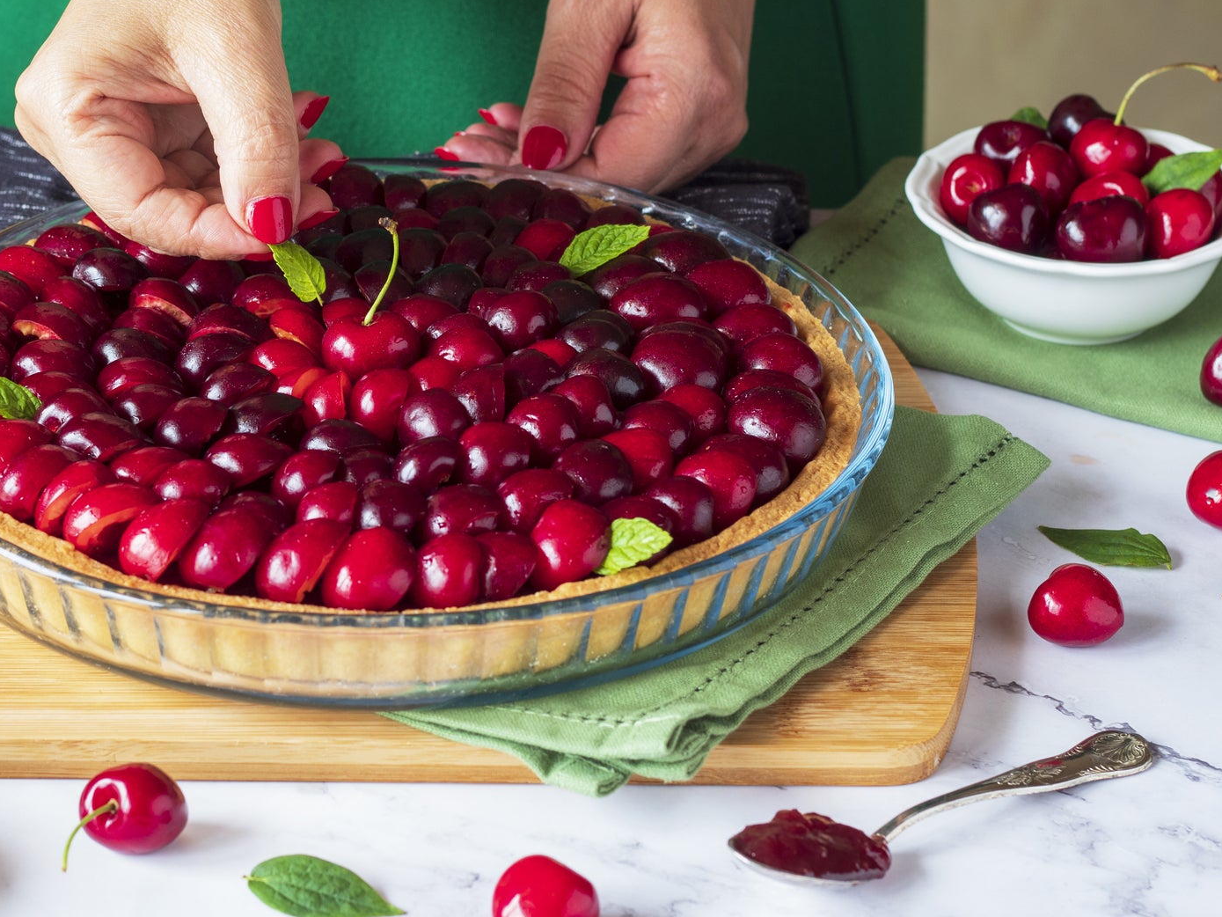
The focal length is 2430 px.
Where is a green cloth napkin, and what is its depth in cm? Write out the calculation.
Position in the image: (783, 640)
Opposite edges: (535, 772), (1031, 450)
Size in pixels = √((1031 − 535)² + (772 − 450)²) = 591 px
Physical size ≈ 16.0 cm
Depth = focal length × physical size / size in pixels = 2430 × 16.0 / 591 = 65.8 cm
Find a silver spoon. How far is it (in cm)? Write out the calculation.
Position in the image: (1013, 782)
Opposite edges: (757, 870), (1144, 740)
Size in pixels = √((1144 − 757)² + (870 − 740)²) = 408 px
Physical size ≈ 10.6 cm
Depth = focal length × physical size / size in pixels = 2430 × 10.6 / 408 = 63.1 cm
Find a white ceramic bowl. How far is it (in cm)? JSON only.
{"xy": [1079, 282], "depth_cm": 80.2}
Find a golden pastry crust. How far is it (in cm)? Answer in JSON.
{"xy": [684, 557], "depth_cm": 64.0}
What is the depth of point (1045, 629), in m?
0.68
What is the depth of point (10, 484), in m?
0.66
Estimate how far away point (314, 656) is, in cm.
61.3
